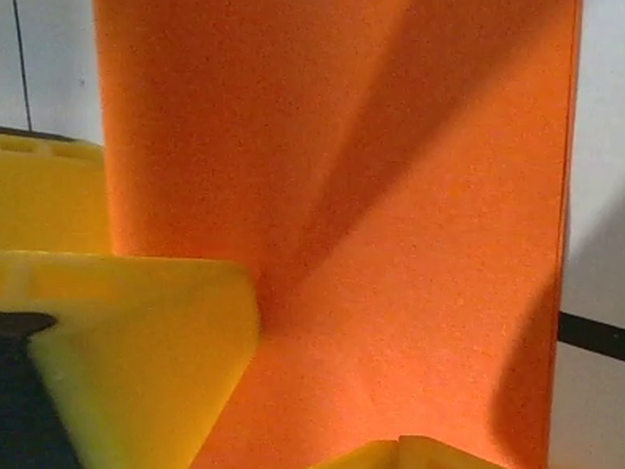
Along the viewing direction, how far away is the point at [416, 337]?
The camera is 9.6 cm from the point at [416, 337].
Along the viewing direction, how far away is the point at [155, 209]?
The camera is 14.5 cm from the point at [155, 209].
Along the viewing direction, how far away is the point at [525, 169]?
The camera is 7.7 cm from the point at [525, 169].
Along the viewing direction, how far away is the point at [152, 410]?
The camera is 8.4 cm from the point at [152, 410].
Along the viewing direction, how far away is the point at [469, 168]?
The camera is 8.4 cm from the point at [469, 168].
